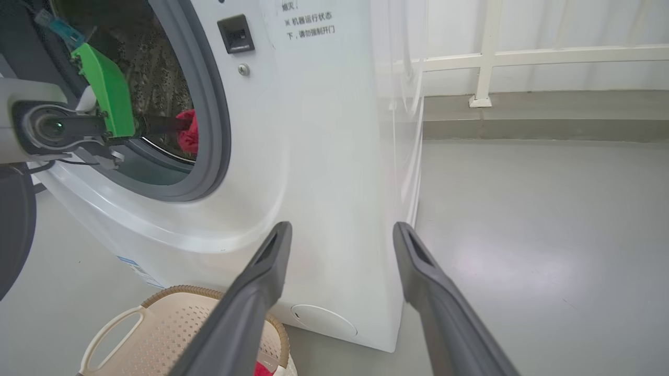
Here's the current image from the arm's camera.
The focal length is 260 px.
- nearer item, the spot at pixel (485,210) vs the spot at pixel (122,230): spot at pixel (122,230)
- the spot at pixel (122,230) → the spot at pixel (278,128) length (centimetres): 40.0
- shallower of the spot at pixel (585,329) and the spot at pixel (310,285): spot at pixel (310,285)
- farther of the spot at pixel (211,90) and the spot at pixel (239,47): spot at pixel (211,90)
